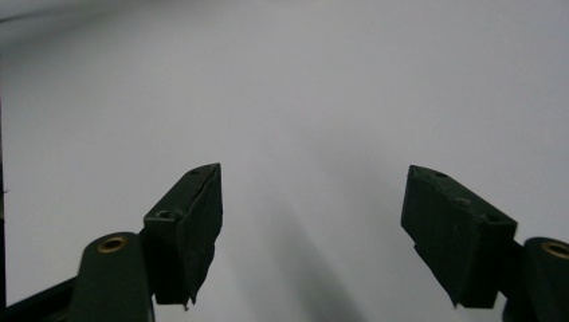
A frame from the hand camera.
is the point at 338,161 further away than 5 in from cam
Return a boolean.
True

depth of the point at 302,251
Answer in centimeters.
15.6

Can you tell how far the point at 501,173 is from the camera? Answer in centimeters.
16.9

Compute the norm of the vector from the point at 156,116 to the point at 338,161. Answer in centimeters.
15.0

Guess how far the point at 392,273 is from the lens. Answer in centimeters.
14.4

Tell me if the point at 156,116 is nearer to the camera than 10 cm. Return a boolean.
False

